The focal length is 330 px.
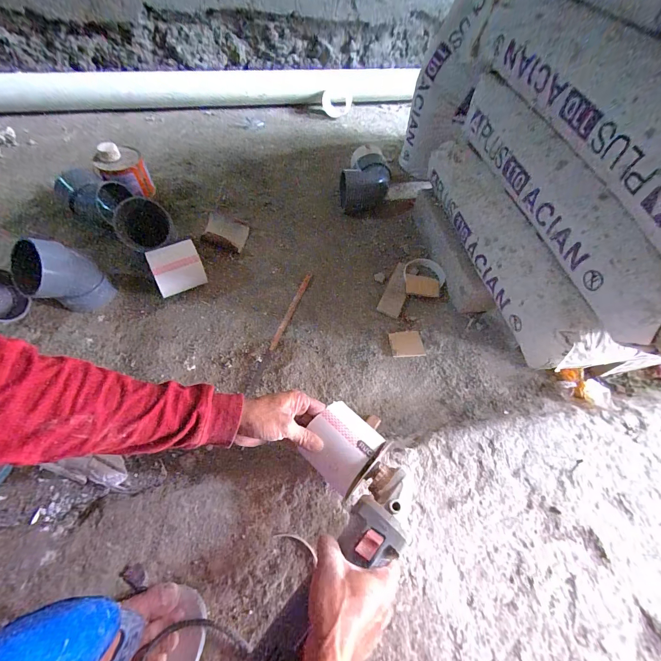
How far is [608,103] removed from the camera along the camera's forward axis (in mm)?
414

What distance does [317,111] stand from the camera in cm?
118.0

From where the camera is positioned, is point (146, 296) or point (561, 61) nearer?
point (561, 61)

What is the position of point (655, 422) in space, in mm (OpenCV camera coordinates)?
(572, 162, 574)

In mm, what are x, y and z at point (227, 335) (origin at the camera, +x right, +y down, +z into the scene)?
(-197, 10, 627)

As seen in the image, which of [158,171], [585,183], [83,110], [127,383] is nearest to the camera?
[127,383]

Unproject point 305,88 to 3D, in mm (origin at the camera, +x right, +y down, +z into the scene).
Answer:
(-86, -822, 1107)

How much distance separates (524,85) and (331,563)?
75.0 centimetres

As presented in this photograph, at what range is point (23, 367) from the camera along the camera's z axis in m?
0.285

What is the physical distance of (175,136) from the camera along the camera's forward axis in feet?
3.378

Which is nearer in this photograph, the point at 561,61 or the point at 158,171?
the point at 561,61

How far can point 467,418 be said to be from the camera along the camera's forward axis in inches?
22.23

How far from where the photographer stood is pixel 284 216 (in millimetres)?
829

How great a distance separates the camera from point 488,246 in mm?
615

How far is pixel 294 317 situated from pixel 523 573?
0.524 metres

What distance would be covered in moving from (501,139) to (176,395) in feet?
2.226

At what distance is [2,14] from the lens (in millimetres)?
1015

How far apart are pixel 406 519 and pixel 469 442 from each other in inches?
6.14

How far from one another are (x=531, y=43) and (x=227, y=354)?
27.93 inches

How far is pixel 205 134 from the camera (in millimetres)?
1011

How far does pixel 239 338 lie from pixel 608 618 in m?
0.667

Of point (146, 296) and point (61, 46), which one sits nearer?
point (146, 296)

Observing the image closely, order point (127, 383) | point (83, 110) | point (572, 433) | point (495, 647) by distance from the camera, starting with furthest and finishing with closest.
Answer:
point (83, 110), point (572, 433), point (495, 647), point (127, 383)
